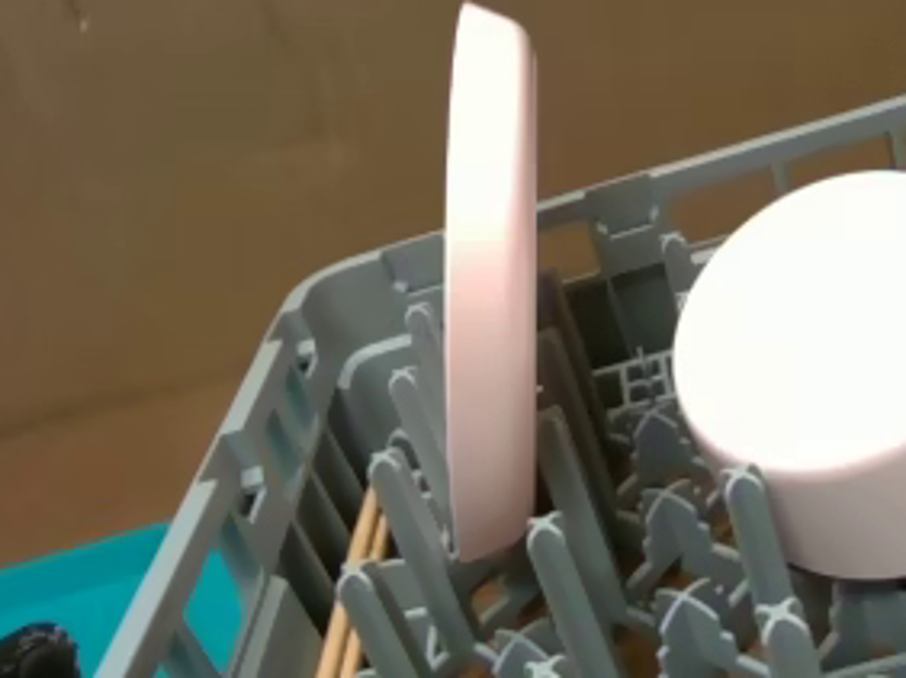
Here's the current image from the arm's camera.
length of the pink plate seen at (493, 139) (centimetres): 15.5
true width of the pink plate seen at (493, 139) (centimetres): 2.3
